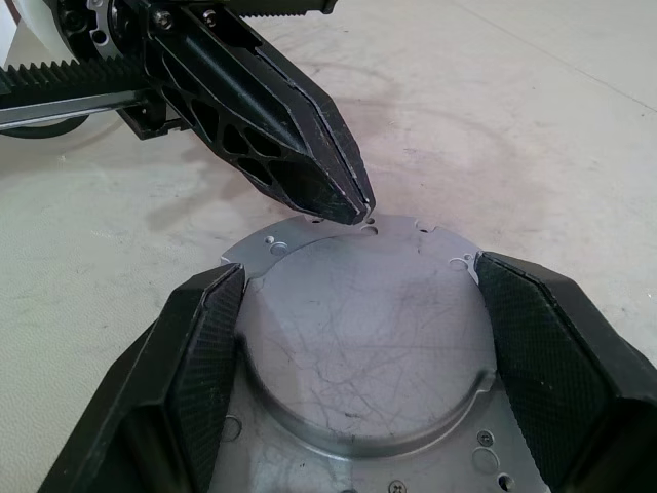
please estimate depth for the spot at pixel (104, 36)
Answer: roughly 118mm
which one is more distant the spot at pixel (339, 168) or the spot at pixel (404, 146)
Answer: the spot at pixel (404, 146)
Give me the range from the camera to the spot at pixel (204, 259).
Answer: roughly 150mm
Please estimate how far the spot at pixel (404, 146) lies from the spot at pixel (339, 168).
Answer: roughly 110mm
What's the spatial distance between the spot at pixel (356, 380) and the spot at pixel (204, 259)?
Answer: roughly 87mm
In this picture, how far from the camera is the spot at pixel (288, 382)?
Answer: roughly 82mm
